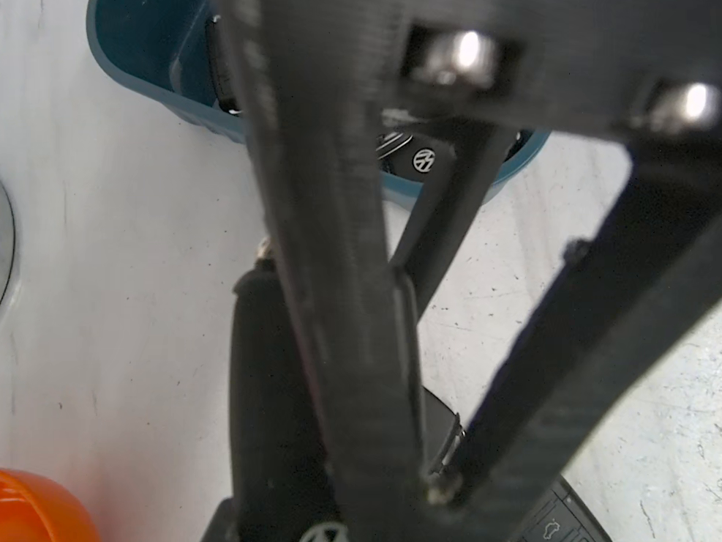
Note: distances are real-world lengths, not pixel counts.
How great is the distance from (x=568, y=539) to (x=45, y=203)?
0.322m

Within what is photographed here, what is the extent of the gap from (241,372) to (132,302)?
0.220 meters

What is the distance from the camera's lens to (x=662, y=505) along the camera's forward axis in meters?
0.228

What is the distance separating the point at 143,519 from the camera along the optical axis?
9.84 inches

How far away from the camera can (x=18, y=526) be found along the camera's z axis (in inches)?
9.66

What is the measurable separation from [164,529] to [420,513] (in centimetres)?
23.1

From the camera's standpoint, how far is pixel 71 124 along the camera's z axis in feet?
0.976

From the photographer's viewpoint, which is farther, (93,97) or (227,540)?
(93,97)

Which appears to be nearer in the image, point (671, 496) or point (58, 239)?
point (671, 496)

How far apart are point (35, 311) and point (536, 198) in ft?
0.938

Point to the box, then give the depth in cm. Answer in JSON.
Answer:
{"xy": [141, 4], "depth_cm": 27.3}

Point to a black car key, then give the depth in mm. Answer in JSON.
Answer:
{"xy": [298, 528], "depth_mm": 81}

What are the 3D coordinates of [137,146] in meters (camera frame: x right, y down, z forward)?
(-0.137, -0.071, 0.289)

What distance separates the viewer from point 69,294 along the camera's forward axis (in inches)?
10.91

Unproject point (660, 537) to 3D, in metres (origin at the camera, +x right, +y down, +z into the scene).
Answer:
(0.126, 0.105, 0.226)

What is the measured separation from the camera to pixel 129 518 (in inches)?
9.88

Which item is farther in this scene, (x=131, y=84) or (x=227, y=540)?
(x=131, y=84)

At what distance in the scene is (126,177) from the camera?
0.939 ft

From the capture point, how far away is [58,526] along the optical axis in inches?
7.80
